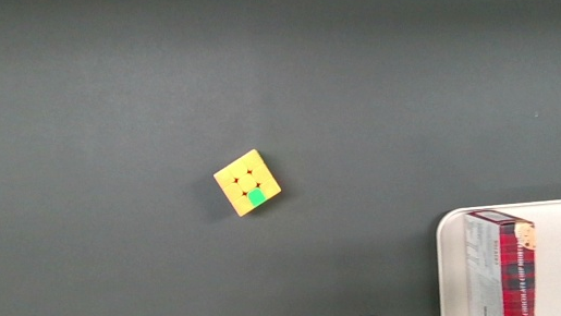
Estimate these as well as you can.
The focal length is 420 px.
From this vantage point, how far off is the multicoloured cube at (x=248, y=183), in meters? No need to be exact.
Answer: The camera is 0.48 m from the multicoloured cube at (x=248, y=183).
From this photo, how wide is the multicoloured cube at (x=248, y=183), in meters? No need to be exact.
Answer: Roughly 0.06 m.
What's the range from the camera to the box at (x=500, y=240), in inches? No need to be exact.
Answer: Maybe 18 in.
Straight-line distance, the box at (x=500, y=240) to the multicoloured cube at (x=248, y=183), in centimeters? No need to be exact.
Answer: I get 28 cm.
